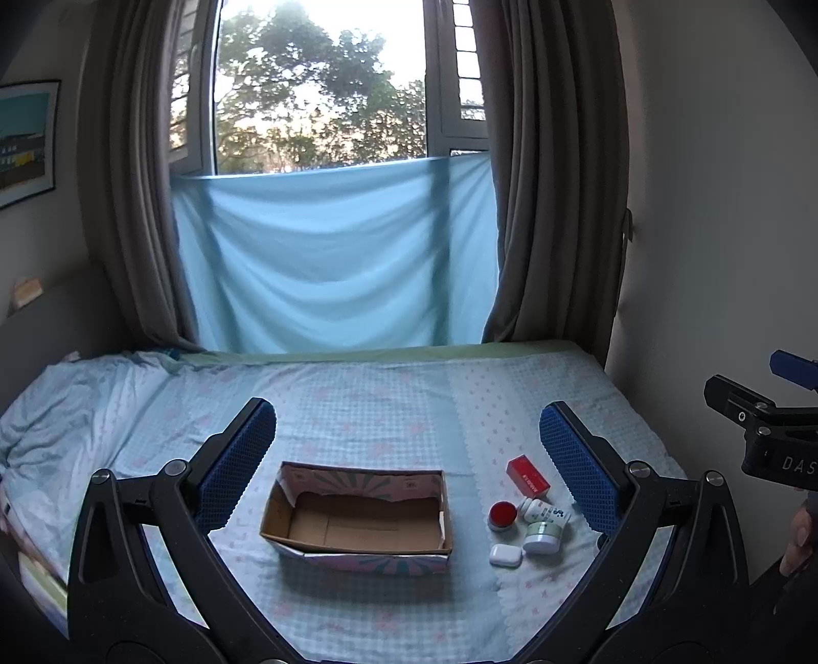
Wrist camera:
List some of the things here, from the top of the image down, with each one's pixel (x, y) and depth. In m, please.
- gray curtain: [552, 78]; 0.676 m
- light blue cloth: [398, 254]; 1.132 m
- small red box: [521, 471]; 0.557 m
- open cardboard box: [384, 522]; 0.504 m

